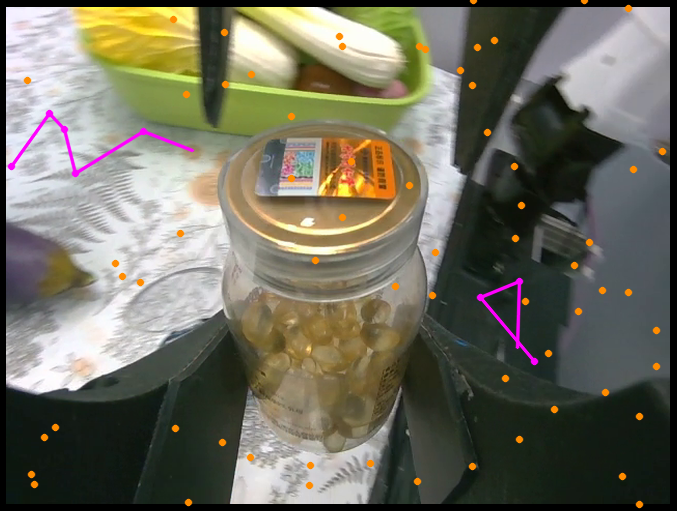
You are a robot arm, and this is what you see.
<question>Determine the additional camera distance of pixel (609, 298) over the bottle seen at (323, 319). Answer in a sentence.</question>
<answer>The depth of pixel (609, 298) minus the depth of the bottle seen at (323, 319) comes out to 34.4 cm.</answer>
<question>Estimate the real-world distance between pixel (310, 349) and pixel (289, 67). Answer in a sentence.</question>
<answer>Going straight from pixel (310, 349) to pixel (289, 67) covers 37.9 cm.</answer>
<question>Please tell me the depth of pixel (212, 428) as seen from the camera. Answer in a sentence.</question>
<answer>Pixel (212, 428) has a depth from the camera of 9.6 cm.</answer>
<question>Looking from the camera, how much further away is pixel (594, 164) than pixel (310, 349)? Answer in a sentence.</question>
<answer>How much farther pixel (594, 164) is than pixel (310, 349) from the camera: 25.3 cm.</answer>
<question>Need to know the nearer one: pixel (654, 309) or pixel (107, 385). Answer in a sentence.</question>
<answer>Of pixel (654, 309) and pixel (107, 385), the lower depth value goes to pixel (107, 385).</answer>
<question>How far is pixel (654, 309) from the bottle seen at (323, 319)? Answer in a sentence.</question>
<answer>The 3D distance between pixel (654, 309) and the bottle seen at (323, 319) comes to 49.4 cm.</answer>
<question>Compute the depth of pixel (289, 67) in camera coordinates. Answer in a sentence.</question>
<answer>In this image, the depth of pixel (289, 67) is roughly 40.0 cm.</answer>
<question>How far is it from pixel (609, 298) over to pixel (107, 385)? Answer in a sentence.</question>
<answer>The distance separating pixel (609, 298) and pixel (107, 385) is roughly 48.6 cm.</answer>
